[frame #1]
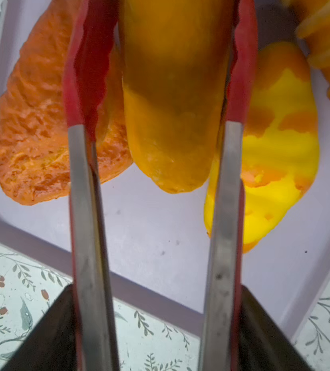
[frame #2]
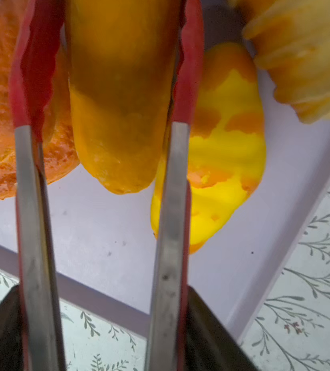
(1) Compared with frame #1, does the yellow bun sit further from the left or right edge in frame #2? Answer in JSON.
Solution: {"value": "right"}
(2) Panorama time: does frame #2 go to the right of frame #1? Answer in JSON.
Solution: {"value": "yes"}
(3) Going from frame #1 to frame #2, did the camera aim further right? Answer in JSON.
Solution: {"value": "yes"}
